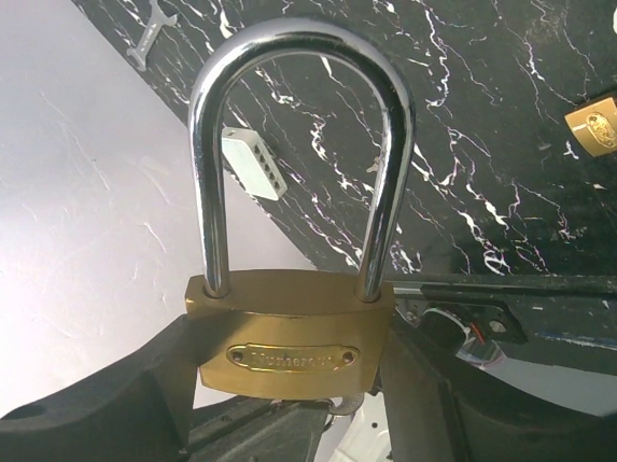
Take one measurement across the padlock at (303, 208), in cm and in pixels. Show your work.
True size ≈ 4.6 cm
Opposite edges: (199, 207), (398, 210)
Size in pixels = √((398 - 199)² + (210 - 207)²) = 199 px
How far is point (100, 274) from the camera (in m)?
0.71
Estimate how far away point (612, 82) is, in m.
0.28
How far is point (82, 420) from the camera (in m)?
0.07
